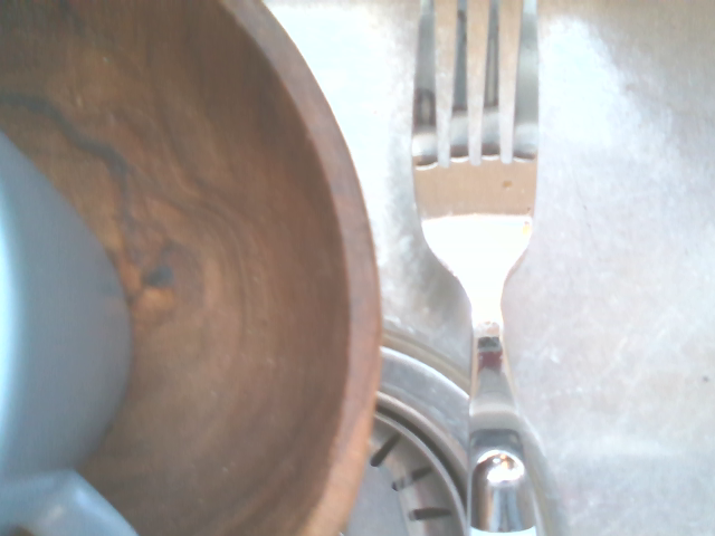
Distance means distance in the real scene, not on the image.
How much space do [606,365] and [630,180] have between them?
41 millimetres

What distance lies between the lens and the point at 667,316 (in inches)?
5.80

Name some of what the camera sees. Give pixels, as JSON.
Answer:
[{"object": "drain", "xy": [419, 470]}, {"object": "fork", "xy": [480, 213]}, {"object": "wooden bowl", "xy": [225, 269]}]

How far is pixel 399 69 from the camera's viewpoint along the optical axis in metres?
0.157

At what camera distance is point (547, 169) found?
0.152 m

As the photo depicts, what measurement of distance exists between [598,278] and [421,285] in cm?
3.8

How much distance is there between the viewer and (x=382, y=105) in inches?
6.16

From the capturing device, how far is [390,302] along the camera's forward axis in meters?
0.152

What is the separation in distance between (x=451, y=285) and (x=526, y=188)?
0.096 feet

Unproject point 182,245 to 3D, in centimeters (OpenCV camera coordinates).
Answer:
(-3.9, -0.4, 15.2)

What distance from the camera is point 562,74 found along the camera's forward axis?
15.3cm

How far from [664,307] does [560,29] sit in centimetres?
6.6

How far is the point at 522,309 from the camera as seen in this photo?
14.9cm

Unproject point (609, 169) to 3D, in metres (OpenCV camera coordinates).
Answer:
(0.055, -0.021, 0.151)

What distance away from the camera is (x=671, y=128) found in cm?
15.1
